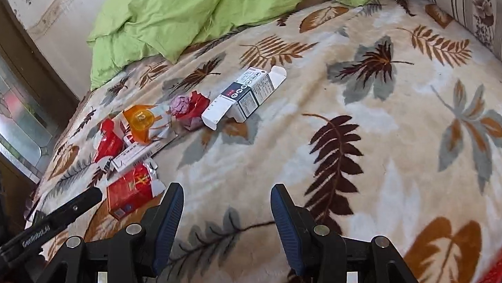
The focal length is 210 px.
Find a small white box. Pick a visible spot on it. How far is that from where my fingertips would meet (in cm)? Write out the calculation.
Where the fingertips would meet: pixel (228, 190), depth ≈ 12.9 cm
Small white box: pixel (250, 89), depth ≈ 28.5 cm
Forward = object depth - fingertip depth = 28.5 - 12.9 = 15.6 cm
Right of the fingertips ≈ 3.2 cm
Down from the fingertips ≈ -9.3 cm
Distance = √(forward² + right² + down²) = √(15.6² + 3.2² + (-9.3)²) = 18.4 cm
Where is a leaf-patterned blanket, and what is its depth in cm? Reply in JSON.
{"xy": [383, 132], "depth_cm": 18.2}
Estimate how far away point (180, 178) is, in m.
0.268
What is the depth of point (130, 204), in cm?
24.9
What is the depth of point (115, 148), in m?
0.323
